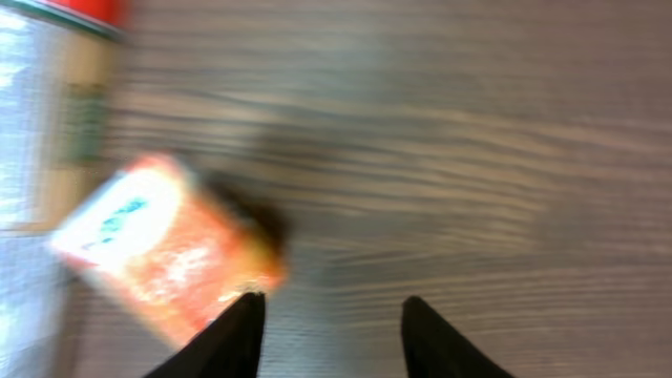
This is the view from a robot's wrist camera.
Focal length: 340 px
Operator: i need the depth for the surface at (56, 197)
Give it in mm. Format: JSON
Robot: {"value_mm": 132}
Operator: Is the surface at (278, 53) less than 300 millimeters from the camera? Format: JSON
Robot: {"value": true}
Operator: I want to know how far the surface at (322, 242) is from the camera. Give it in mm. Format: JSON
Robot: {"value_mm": 168}
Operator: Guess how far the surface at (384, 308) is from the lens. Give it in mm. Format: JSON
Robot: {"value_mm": 176}
